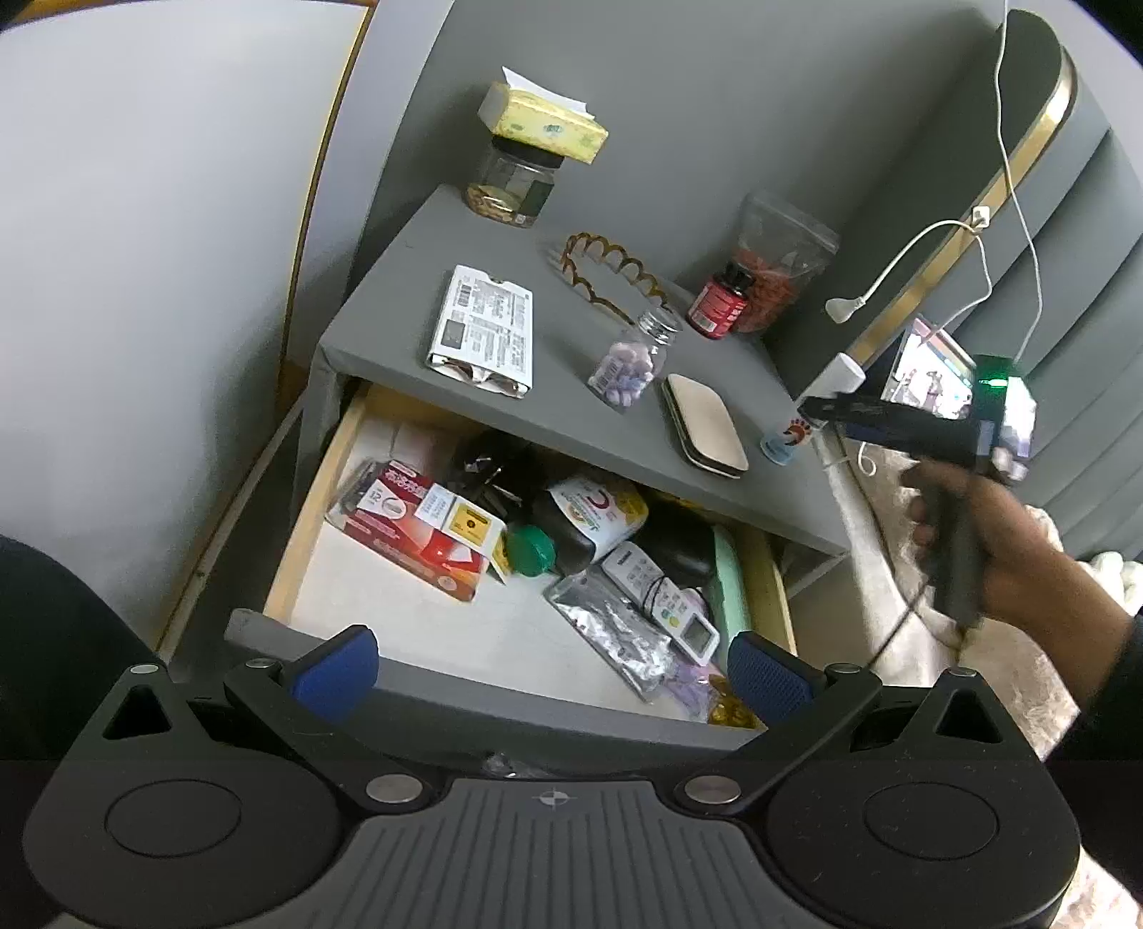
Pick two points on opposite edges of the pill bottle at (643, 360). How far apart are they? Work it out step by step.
True span ≈ 4.1 cm
Opposite edges: (619, 339), (659, 374)
Apparent span = sqrt((659 - 619)^2 + (374 - 339)^2) = 53 px
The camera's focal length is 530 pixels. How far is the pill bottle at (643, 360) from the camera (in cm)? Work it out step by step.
Depth = focal length * true span / apparent span = 530 * 4.1 / 53 = 41.0 cm
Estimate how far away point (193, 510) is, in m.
0.481
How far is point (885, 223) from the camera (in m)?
0.519
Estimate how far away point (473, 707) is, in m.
0.240
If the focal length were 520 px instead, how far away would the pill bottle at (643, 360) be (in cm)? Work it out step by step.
Depth = focal length * true span / apparent span = 520 * 4.1 / 53 = 40.2 cm
